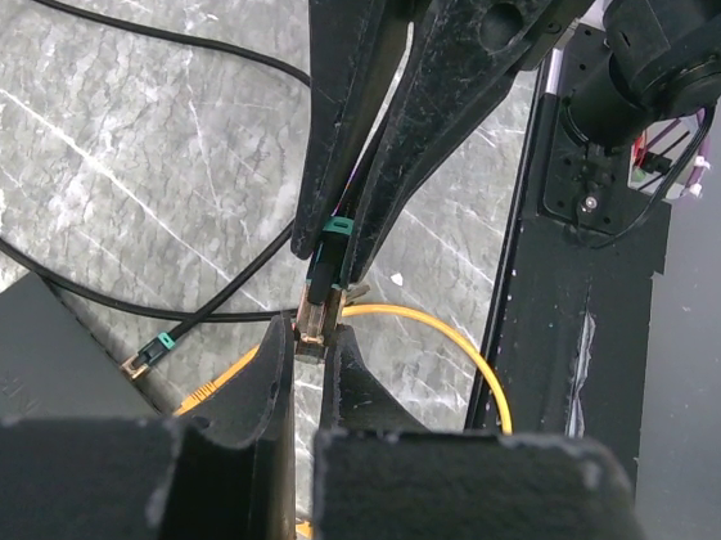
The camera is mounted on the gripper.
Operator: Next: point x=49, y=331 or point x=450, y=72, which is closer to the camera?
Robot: point x=450, y=72
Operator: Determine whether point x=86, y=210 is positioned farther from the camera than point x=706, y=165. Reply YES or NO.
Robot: NO
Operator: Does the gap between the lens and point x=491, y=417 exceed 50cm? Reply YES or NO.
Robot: NO
